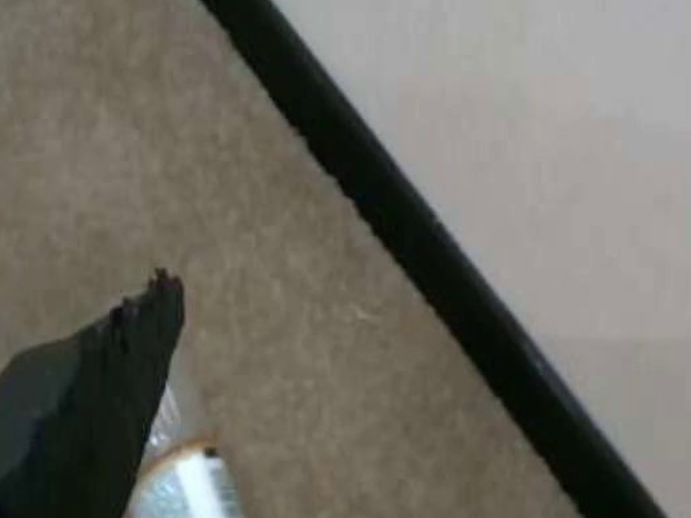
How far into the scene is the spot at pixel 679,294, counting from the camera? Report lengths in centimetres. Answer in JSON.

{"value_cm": 35.8}

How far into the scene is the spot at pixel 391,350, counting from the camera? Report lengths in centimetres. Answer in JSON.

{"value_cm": 46.4}

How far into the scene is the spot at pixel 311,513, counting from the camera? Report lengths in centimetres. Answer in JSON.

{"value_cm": 39.5}

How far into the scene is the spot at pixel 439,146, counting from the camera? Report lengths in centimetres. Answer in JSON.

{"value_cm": 44.6}

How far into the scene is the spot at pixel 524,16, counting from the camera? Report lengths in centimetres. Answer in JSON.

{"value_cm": 36.6}

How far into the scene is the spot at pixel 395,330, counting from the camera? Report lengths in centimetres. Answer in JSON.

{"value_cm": 47.2}

